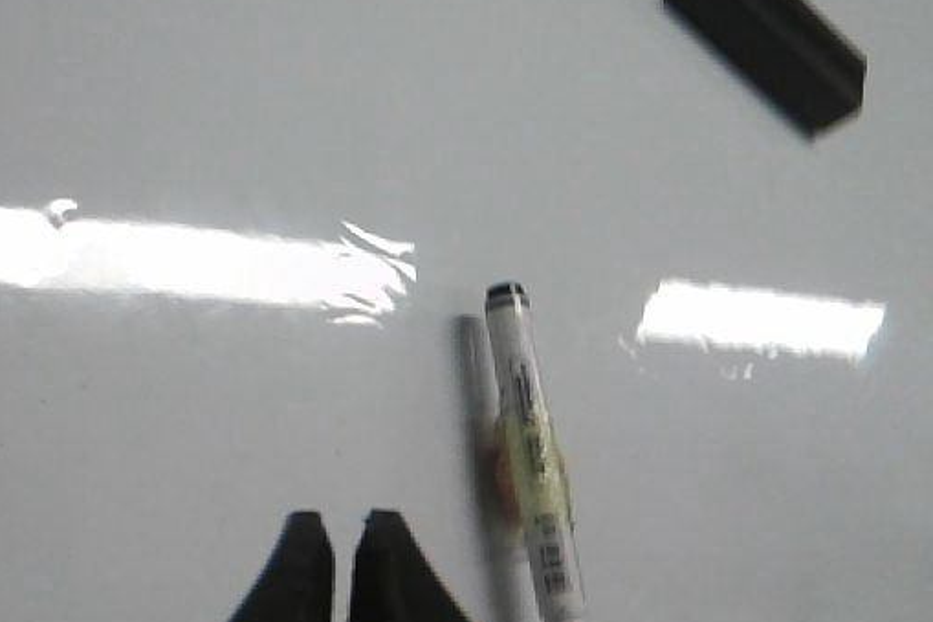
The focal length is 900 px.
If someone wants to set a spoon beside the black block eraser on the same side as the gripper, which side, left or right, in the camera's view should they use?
left
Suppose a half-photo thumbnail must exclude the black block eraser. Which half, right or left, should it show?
left
